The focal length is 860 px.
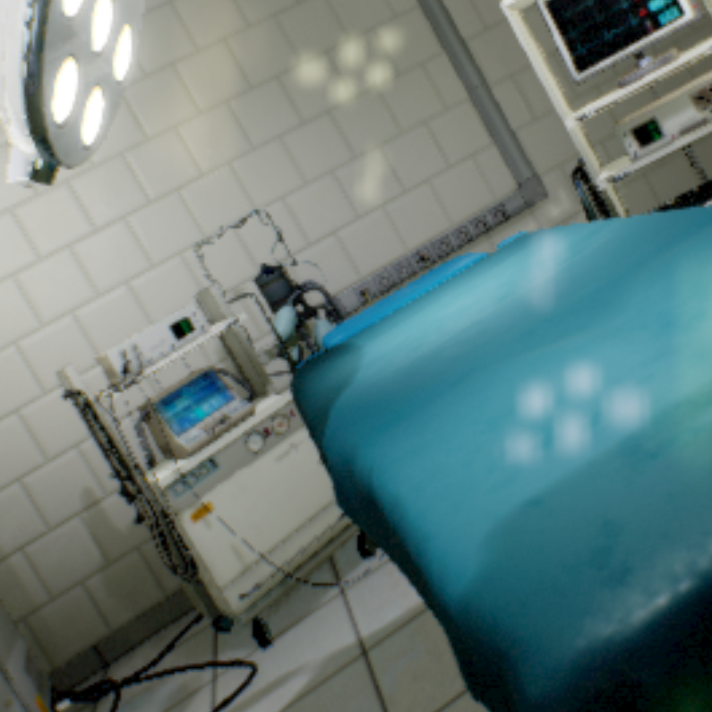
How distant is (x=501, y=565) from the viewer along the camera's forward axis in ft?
2.27

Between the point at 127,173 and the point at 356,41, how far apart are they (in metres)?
1.18

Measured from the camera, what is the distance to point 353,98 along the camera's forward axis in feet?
12.6

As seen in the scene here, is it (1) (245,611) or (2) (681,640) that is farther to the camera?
(1) (245,611)

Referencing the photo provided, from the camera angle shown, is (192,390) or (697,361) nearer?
(697,361)

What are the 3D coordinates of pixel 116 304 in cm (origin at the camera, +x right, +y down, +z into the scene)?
(-100, -25, 381)

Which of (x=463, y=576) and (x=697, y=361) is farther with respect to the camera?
(x=697, y=361)

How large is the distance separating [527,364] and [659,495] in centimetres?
51

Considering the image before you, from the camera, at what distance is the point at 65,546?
12.8 ft

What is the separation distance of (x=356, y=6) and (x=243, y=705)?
283 centimetres

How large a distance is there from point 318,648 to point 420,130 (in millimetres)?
2226

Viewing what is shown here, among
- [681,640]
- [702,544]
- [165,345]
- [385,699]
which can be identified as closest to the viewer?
[681,640]

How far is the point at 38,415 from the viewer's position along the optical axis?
3.82 metres

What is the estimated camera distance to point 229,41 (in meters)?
3.75

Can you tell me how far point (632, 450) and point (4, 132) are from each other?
3543mm

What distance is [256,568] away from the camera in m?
3.21

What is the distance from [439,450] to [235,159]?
3.02 metres

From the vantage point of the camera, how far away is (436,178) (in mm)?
3942

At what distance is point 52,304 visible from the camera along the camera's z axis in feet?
12.4

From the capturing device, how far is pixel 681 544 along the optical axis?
1.89 ft

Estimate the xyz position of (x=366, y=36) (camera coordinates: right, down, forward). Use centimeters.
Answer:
(6, -150, 383)

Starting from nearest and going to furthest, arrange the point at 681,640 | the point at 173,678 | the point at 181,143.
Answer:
1. the point at 681,640
2. the point at 173,678
3. the point at 181,143

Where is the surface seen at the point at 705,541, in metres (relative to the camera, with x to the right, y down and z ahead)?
(0.23, 0.12, 0.57)
